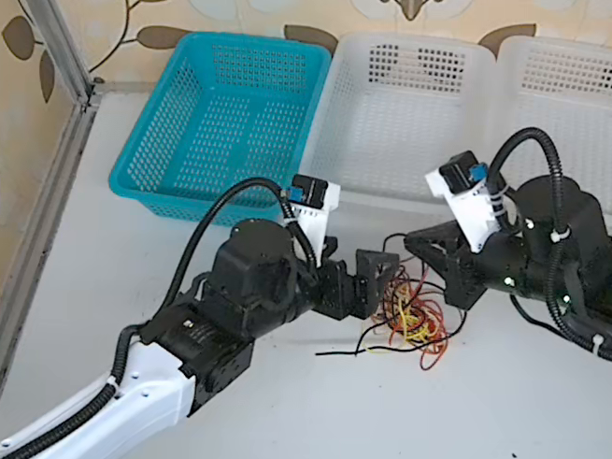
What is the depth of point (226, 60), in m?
1.18
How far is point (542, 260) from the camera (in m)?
0.59
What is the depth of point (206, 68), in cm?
117.7
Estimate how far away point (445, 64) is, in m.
1.17
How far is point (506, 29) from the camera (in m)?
1.15
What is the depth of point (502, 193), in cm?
65.0
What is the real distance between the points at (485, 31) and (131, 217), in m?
0.65
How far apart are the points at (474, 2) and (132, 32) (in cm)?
58.3
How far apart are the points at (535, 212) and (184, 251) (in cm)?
36.4
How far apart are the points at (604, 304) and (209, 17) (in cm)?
81.3
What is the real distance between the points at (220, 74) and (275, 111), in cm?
12.0
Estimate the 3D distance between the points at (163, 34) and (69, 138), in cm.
26.1
